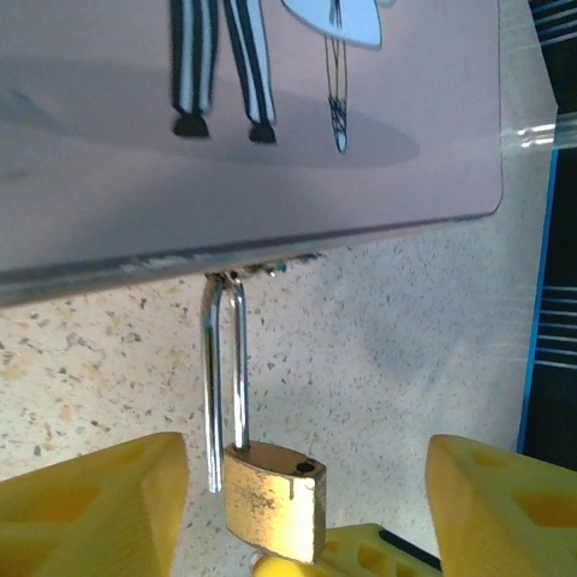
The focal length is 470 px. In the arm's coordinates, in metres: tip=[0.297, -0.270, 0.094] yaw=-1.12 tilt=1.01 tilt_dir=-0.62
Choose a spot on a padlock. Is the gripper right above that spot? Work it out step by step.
Padlock: pixel (273, 483)
Going straight down, the gripper lands at: (86, 390)
Error right in the picture ≈ 0.015 m
Error up in the picture ≈ -0.017 m
Picture right, in the arm's axes = (cos(yaw), sin(yaw)) = (cos(-1.12), sin(-1.12)) = (0.436, -0.900)
Picture up, in the arm's axes = (-sin(yaw), cos(yaw)) = (0.900, 0.436)
Move = error right × picture right + error up × picture up = 0.015 × (0.436, -0.900) + (-0.017) × (0.900, 0.436) = (-0.009, -0.021) m
Goal = tip + move = (0.297, -0.270) + (-0.009, -0.021) = (0.288, -0.291) m
Length of the move = √((-0.009)² + (-0.021)²) = 0.023 m
Lined up (within 0.02 m)? 0.023 ≥ 0.02, so no
